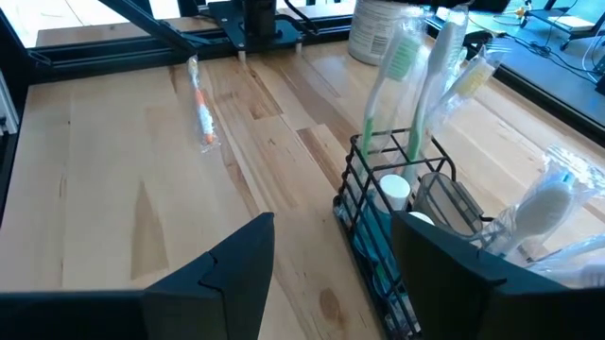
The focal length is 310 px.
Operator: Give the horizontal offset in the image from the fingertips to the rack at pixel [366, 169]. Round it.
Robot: Right by 0.03 m
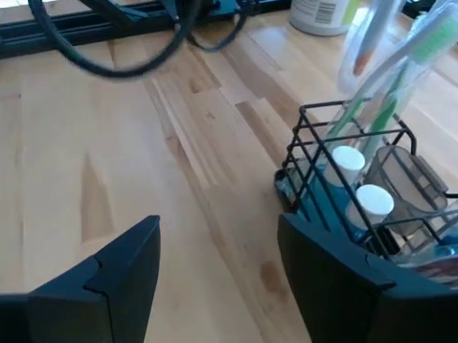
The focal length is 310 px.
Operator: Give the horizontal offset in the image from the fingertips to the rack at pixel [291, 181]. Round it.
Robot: Right by 0.08 m
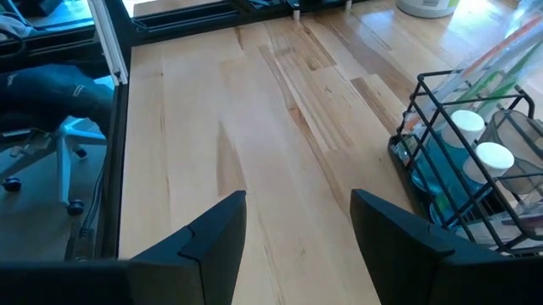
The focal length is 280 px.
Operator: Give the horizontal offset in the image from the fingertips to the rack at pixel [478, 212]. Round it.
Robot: Right by 0.13 m
